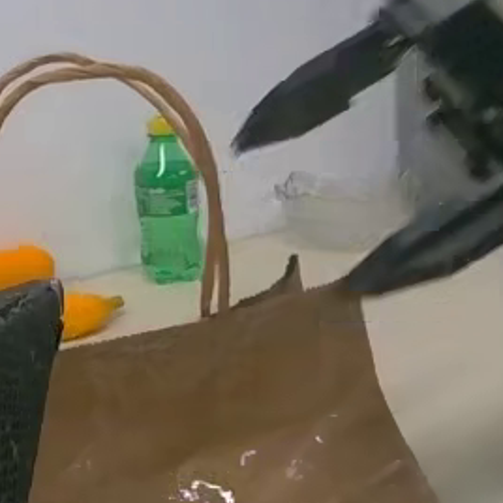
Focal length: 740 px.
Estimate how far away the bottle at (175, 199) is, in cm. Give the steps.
Actual size ≈ 5.7 cm
Edge pixels: (138, 201), (198, 198)
Apparent size = √((198 − 138)² + (201 − 198)²) = 60 px
Depth = focal length × actual size / apparent size = 740 × 5.7 / 60 = 70.3 cm
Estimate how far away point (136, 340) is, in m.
0.253
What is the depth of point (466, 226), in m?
0.257
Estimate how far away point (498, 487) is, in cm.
36.5
